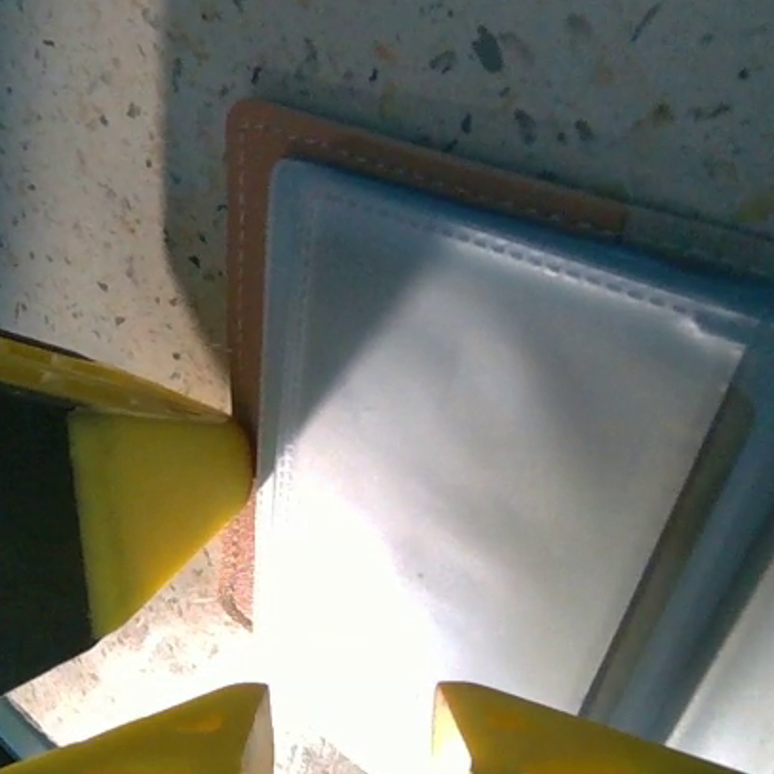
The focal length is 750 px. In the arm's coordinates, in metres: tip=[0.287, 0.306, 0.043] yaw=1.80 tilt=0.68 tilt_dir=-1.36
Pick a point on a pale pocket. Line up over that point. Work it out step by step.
Pale pocket: at (491, 493)
Where the gripper would land: (453, 622)
Gap right in the image: about 0.005 m
Gap up in the image: about 0.023 m
Image right, in the arm's axes = (cos(yaw), sin(yaw)) = (cos(1.80), sin(1.80)) = (-0.227, 0.974)
Image up, in the arm's axes = (-sin(yaw), cos(yaw)) = (-0.974, -0.227)
Move = gap right * image right + gap up * image up = 0.005 * (-0.227, 0.974) + 0.023 * (-0.974, -0.227) = (-0.024, 0.000) m
Goal = tip + move = (0.287, 0.306) + (-0.024, 0.000) = (0.263, 0.306) m
Length of the move = sqrt((-0.024)^2 + 0.000^2) = 0.024 m
Lined up before the move (within 0.02 m)? 0.024 >= 0.02, so no
